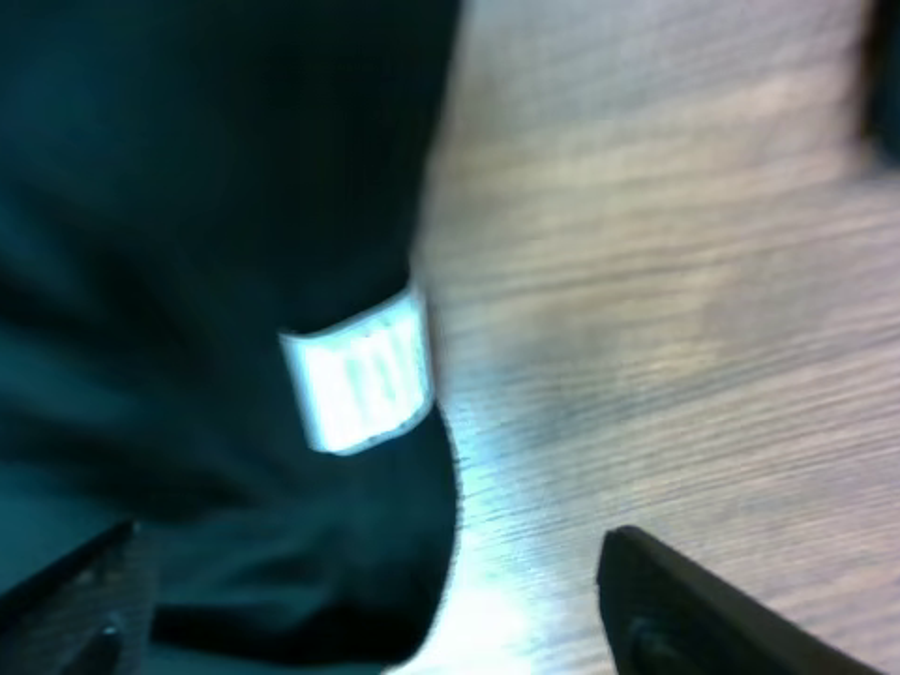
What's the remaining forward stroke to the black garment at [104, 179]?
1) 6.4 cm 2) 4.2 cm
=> 1) 6.4 cm
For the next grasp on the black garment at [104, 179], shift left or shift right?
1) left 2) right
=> 1) left
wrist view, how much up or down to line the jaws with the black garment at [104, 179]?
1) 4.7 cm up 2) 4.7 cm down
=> 1) 4.7 cm up
